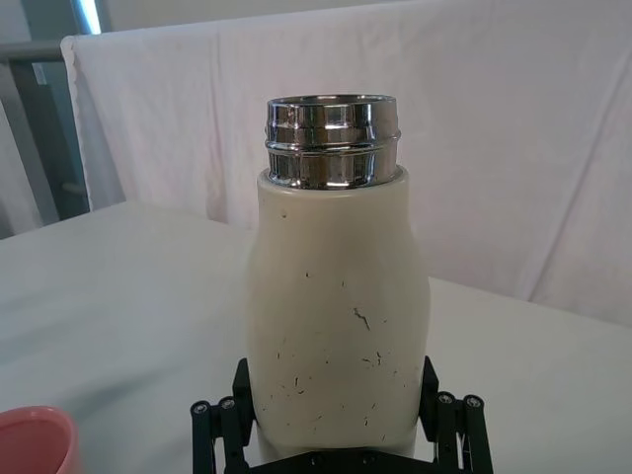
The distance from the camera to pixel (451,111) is 44.7 cm.
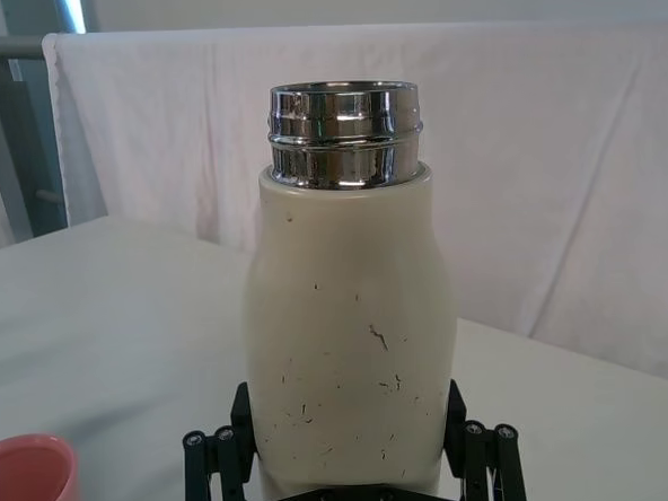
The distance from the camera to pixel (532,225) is 48.1 cm.
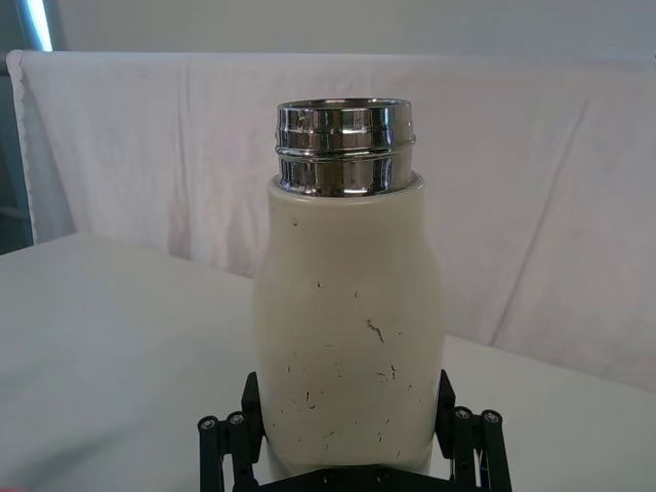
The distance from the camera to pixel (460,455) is 14.0 cm.
